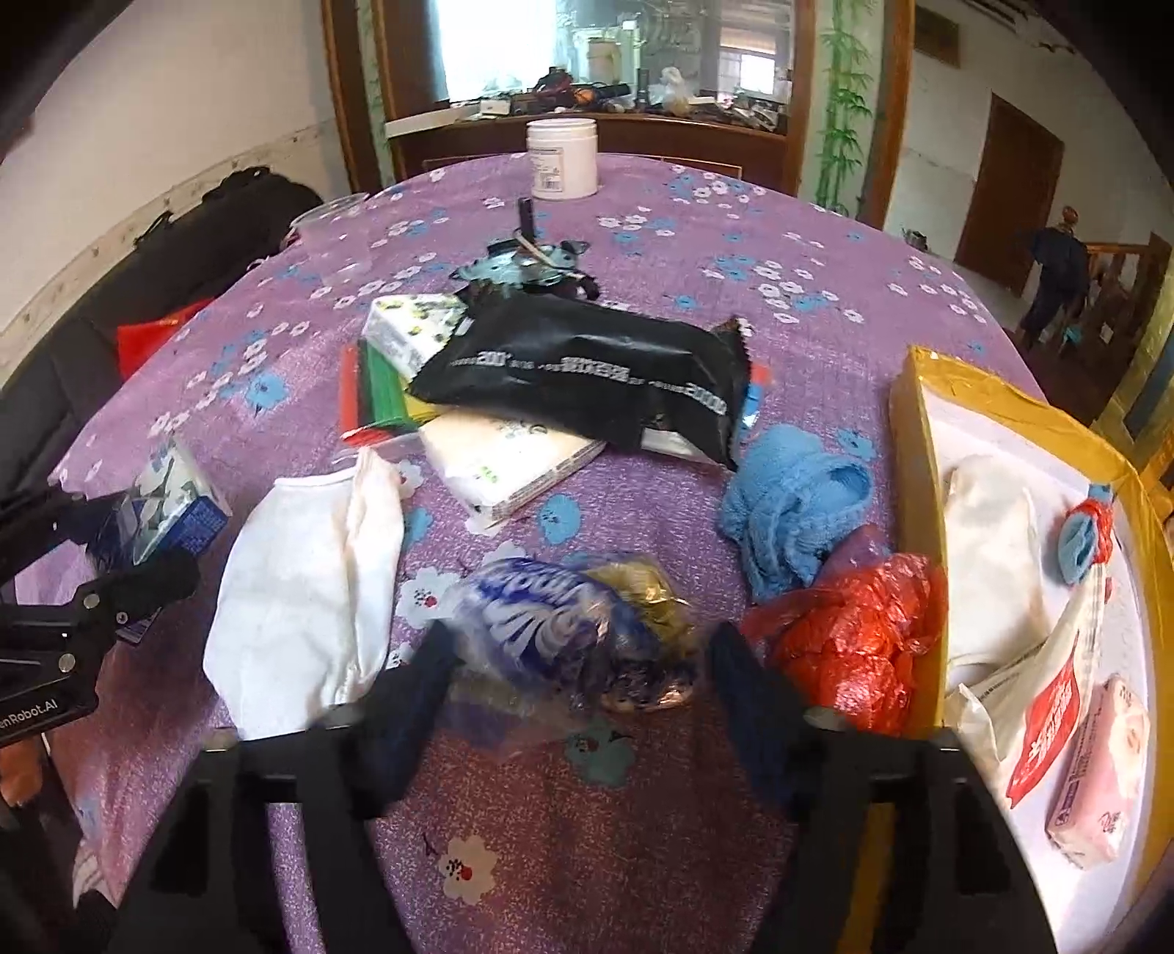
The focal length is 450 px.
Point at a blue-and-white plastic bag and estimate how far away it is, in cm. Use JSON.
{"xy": [566, 624], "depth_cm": 11.1}
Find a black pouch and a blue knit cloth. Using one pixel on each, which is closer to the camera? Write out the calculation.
Black pouch: at (588, 368), depth ~ 15.6 cm
Blue knit cloth: at (793, 507), depth ~ 12.6 cm
Comparison: 12.6 < 15.6
Closer to the camera: blue knit cloth
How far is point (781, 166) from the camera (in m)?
0.81
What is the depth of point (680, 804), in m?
0.11
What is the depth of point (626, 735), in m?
0.12
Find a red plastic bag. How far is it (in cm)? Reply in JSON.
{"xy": [859, 632], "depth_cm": 9.8}
